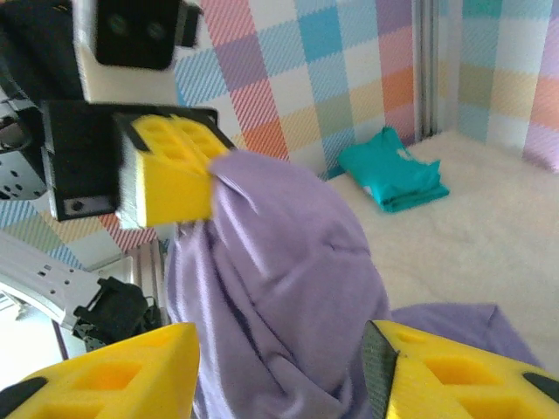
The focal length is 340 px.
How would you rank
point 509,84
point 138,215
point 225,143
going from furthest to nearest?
point 509,84 → point 225,143 → point 138,215

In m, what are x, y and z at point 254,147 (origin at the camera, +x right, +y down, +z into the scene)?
(-0.046, -0.138, 0.756)

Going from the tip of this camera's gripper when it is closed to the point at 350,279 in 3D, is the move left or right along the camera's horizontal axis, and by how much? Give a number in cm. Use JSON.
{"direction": "right", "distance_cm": 2.6}

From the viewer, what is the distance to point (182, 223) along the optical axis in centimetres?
14.9

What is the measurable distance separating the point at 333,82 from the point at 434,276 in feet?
1.510

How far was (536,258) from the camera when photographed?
488 millimetres

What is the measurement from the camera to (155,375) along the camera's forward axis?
0.065 meters

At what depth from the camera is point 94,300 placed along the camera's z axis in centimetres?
43.0

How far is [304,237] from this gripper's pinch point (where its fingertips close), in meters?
0.039

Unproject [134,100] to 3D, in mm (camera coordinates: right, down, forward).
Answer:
(-77, -60, 186)

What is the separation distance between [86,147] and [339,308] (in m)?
0.146

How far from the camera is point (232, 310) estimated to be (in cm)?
12.5

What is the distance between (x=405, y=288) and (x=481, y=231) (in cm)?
17.1

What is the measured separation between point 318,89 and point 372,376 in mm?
727

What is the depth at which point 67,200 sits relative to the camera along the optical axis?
0.182 m

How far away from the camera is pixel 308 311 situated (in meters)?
0.120

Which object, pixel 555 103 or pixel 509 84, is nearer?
pixel 555 103

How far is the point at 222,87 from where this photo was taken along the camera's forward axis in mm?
670

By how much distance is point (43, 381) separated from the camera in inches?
2.50

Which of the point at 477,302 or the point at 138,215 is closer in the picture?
the point at 138,215

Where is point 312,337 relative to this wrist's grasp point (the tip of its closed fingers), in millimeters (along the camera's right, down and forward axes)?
(11, 10, 28)

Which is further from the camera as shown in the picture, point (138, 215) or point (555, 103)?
point (555, 103)

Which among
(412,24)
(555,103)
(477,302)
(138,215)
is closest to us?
(138,215)

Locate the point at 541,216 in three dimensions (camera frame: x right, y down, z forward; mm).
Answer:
(428, 9, 547)

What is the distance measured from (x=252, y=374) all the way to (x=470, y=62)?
0.797m

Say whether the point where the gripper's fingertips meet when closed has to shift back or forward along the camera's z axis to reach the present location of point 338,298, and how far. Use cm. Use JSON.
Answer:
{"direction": "forward", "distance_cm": 2.9}

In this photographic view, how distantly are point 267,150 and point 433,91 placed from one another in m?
0.428
